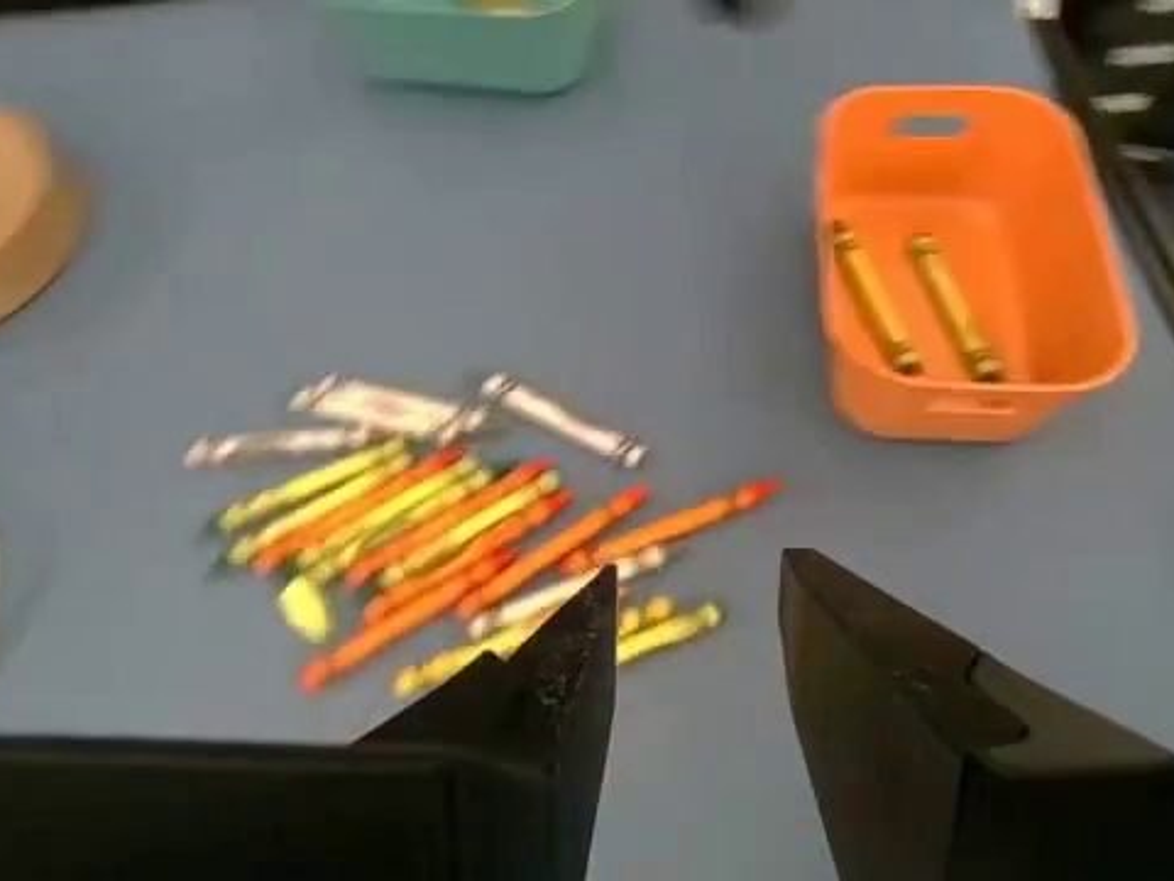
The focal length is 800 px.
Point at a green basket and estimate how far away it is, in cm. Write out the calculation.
Location: (417, 40)
Endpoints: (346, 46), (593, 46)
Apparent span = 593 − 346 = 247 px
Actual span ≈ 13.5 cm
Distance from the camera = focal length × actual span / apparent span = 800 × 13.5 / 247 = 43.7 cm
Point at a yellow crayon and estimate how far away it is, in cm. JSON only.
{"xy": [336, 473], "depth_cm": 33.3}
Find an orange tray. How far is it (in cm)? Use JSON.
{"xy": [950, 160], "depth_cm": 36.9}
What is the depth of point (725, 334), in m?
0.362
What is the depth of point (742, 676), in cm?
29.1
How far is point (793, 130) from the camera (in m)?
0.420
